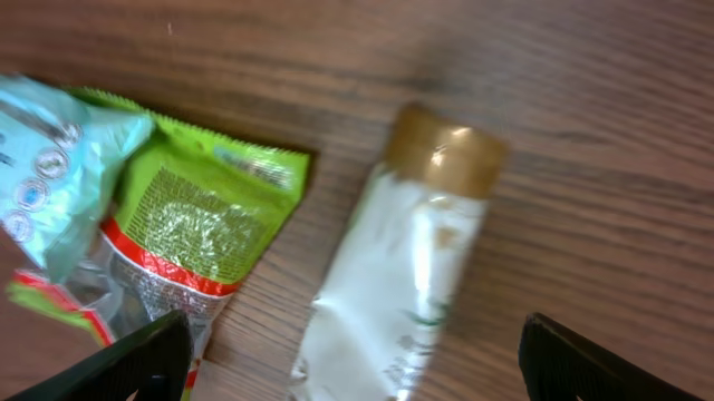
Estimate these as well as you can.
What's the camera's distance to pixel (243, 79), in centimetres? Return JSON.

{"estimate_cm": 18.9}

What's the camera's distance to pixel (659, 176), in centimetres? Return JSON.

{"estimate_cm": 16.6}

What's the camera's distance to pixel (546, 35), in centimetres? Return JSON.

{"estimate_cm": 16.2}

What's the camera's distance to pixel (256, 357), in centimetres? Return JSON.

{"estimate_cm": 22.6}

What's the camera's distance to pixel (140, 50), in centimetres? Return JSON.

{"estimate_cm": 19.5}

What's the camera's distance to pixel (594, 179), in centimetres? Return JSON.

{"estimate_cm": 17.1}

